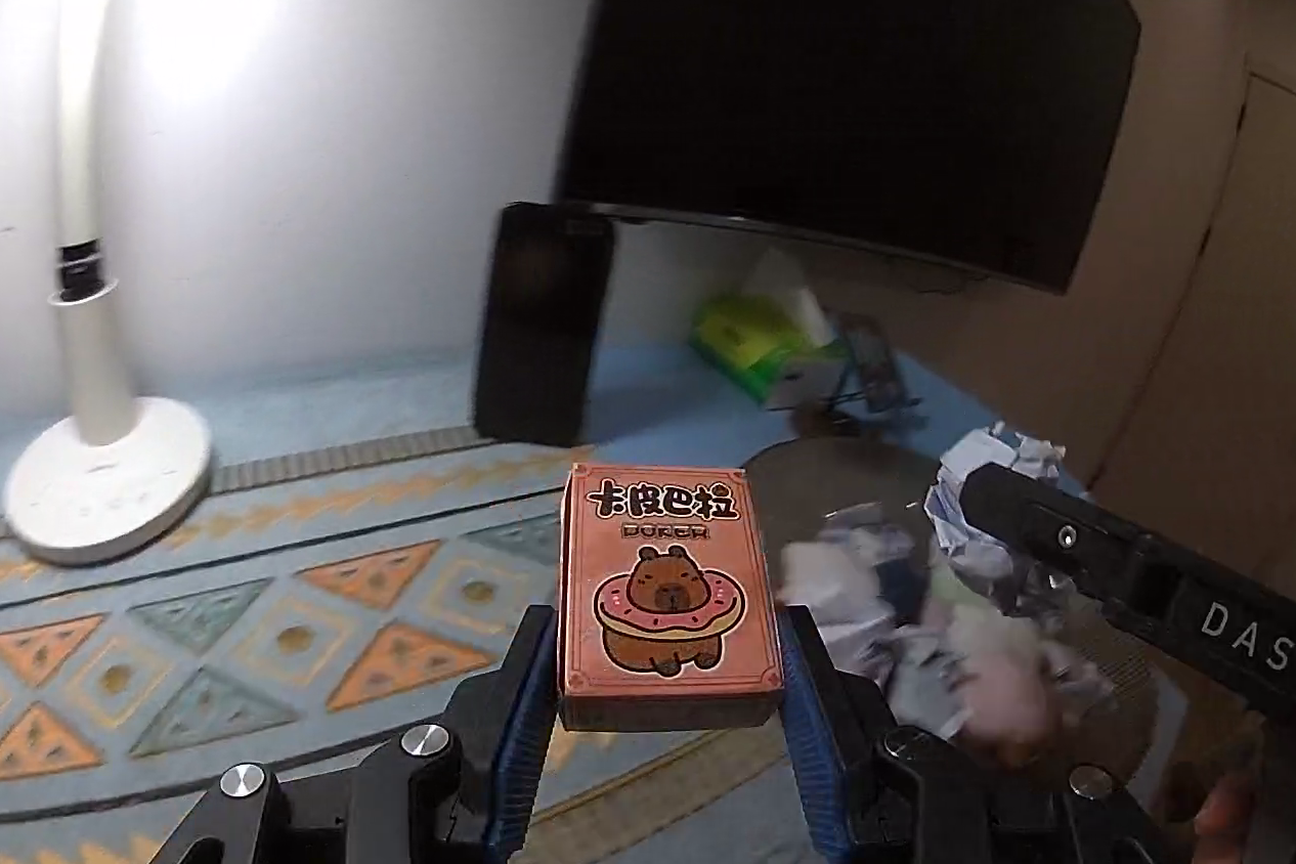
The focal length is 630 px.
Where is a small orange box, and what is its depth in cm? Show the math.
Position in the image: (666, 601)
Endpoints: (560, 597), (770, 597)
Span in pixels = 770 - 560 = 210 px
Physical span ≈ 3.8 cm
Distance from the camera = focal length · physical span / span in pixels = 630 · 3.8 / 210 = 11.4 cm
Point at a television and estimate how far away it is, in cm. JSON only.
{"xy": [860, 29], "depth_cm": 39.6}
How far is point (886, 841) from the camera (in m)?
0.065
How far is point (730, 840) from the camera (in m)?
0.221
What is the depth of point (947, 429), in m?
0.514
